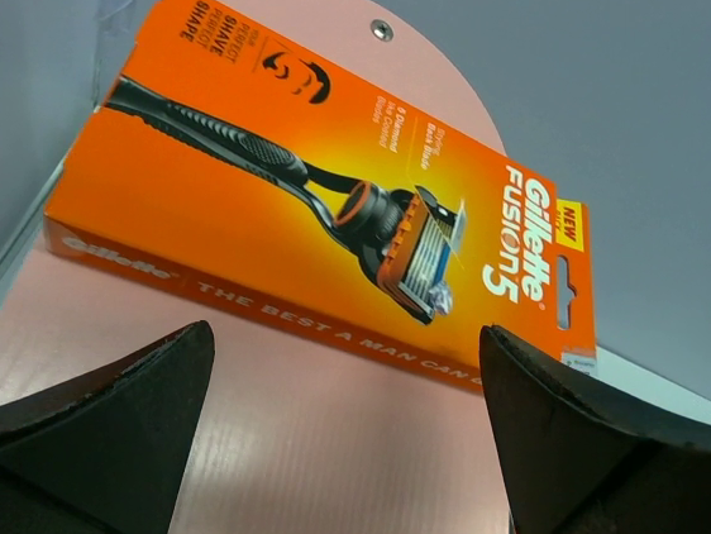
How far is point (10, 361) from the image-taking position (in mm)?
127

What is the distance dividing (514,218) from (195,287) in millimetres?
125

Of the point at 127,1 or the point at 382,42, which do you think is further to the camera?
the point at 127,1

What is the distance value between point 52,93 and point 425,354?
16.66 inches

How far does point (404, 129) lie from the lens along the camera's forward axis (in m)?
0.18

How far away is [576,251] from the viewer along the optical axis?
207 millimetres

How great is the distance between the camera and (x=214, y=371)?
0.15 meters

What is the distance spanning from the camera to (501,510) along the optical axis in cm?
17.5

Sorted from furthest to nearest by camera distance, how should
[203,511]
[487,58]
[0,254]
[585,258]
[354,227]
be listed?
[0,254] → [487,58] → [585,258] → [354,227] → [203,511]

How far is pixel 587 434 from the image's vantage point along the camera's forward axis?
7.7cm

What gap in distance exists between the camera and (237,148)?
14.9cm

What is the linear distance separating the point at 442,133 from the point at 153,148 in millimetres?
107

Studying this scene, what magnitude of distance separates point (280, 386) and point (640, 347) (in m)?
0.76

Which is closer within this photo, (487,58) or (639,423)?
(639,423)

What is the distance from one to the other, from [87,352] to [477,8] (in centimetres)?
35.3

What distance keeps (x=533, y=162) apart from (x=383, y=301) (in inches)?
15.10

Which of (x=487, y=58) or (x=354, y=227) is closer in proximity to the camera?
(x=354, y=227)

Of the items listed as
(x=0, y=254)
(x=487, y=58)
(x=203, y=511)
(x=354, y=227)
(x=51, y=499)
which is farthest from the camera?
(x=0, y=254)

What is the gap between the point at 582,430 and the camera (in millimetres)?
79

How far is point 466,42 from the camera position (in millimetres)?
390

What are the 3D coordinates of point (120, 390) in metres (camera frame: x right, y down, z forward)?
(-0.044, 0.023, 0.093)

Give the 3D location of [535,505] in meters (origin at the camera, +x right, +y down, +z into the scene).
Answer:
(0.037, 0.049, 0.100)

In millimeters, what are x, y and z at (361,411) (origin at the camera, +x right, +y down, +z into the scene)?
(2, 48, 164)
